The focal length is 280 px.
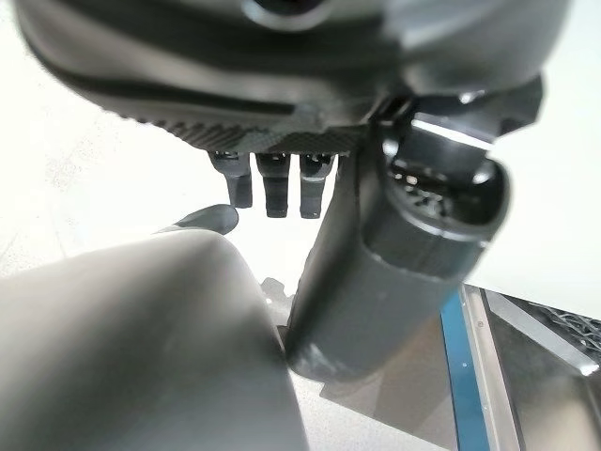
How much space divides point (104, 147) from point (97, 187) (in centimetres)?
9.6

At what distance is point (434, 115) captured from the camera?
5.2cm

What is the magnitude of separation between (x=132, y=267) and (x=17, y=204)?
0.859 m

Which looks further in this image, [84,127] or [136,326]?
[84,127]

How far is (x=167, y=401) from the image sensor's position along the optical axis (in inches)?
2.56

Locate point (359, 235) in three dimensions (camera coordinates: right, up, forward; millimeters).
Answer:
(10, 0, 61)

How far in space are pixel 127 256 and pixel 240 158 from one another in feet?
0.199

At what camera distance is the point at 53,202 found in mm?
673

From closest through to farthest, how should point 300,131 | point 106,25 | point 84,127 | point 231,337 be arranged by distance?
point 106,25 → point 300,131 → point 231,337 → point 84,127

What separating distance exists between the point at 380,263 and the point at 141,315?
0.211 ft

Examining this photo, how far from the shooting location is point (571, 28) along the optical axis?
0.113 metres

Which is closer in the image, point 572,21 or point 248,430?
point 248,430

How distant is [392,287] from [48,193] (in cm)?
88.8

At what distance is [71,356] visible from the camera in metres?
0.062

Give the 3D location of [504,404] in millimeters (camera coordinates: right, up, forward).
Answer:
(312, -275, 468)

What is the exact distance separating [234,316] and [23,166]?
33.47 inches

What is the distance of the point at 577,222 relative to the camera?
0.264 meters

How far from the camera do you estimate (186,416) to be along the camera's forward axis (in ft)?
0.217

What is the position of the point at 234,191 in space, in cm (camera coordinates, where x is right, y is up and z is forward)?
(-4.6, 2.6, 16.4)

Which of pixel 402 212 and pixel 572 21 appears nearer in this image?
pixel 402 212

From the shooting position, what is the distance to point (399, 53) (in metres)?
0.046

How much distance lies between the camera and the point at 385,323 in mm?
71

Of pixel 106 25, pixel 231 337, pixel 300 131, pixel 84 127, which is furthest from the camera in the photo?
pixel 84 127
